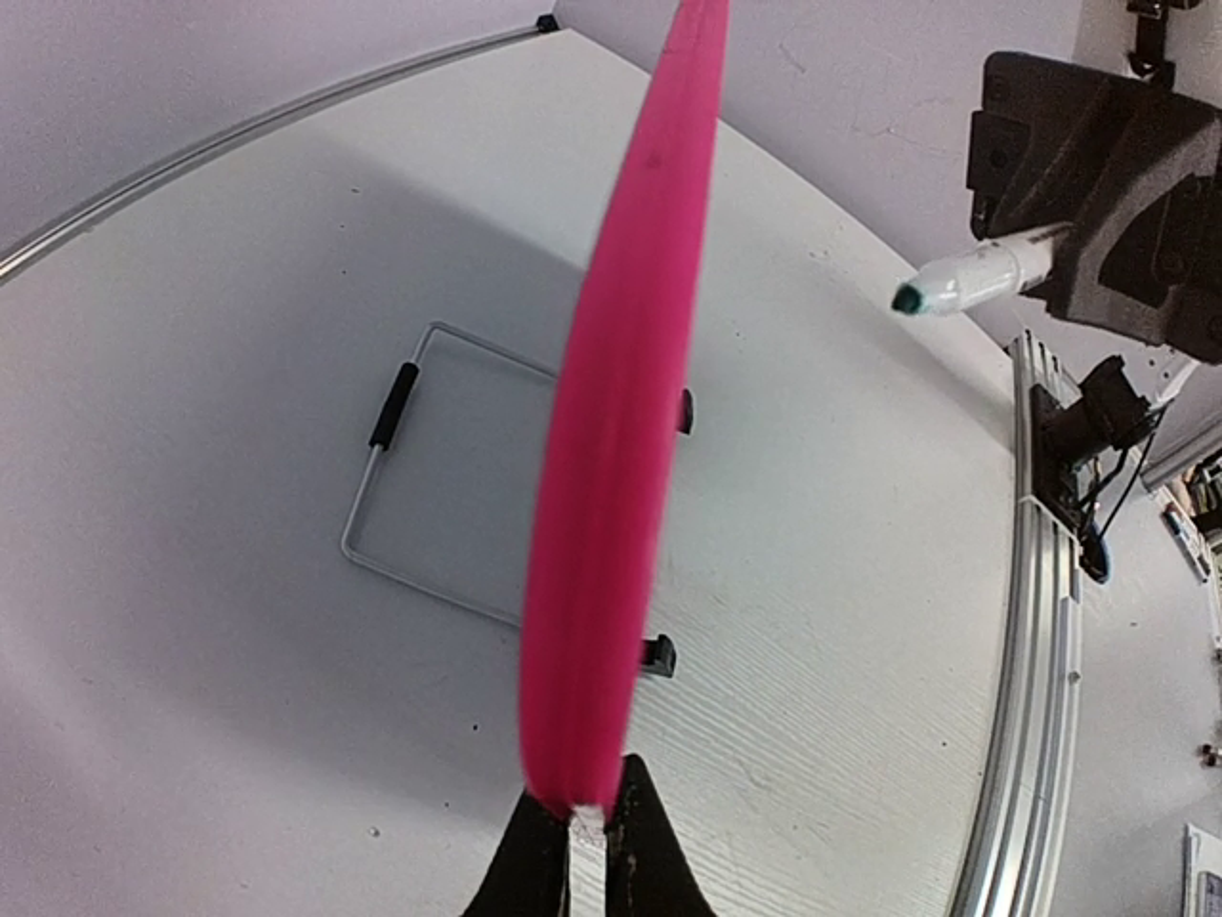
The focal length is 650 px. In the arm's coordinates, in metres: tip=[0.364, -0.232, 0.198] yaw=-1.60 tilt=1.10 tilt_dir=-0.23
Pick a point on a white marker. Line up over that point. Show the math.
White marker: at (1003, 266)
Spot straight below the gripper: (433, 815)
Error right in the image ~ 0.040 m
Error up in the image ~ 0.059 m
Image right, in the arm's axes = (cos(yaw), sin(yaw)) = (cos(-1.60), sin(-1.60)) = (-0.029, -1.000)
Image up, in the arm's axes = (-sin(yaw), cos(yaw)) = (1.000, -0.029)
Move = error right * image right + error up * image up = 0.040 * (-0.029, -1.000) + 0.059 * (1.000, -0.029) = (0.058, -0.042) m
Target = tip + move = (0.364, -0.232) + (0.058, -0.042) = (0.422, -0.274) m
Length of the move = sqrt(0.058**2 + (-0.042)**2) = 0.072 m
Already lined up (within 0.02 m)? 0.072 >= 0.02, so no
